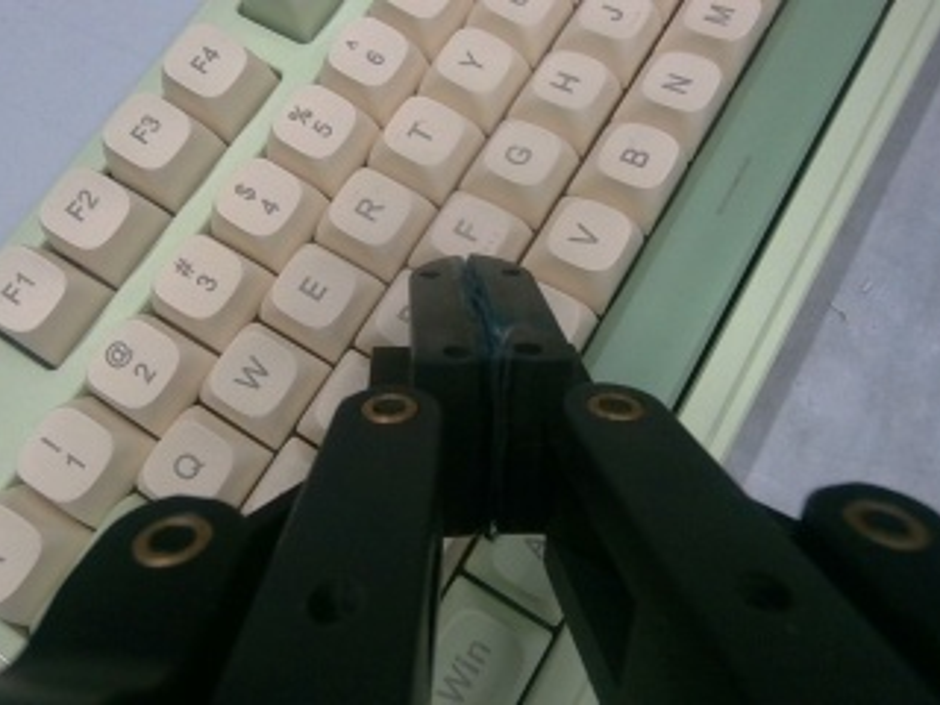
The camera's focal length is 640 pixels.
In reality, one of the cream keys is 1.7 centimeters wide.
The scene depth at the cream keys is 11.6 centimeters.
